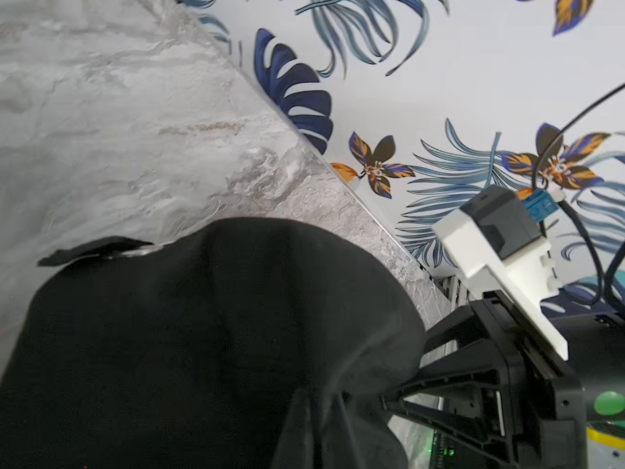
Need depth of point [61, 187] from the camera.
295 millimeters

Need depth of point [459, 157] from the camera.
505 millimeters

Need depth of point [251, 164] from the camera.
441 millimeters

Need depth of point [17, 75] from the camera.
310 millimeters

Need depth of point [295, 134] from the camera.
520 millimeters

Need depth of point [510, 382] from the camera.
181 millimeters

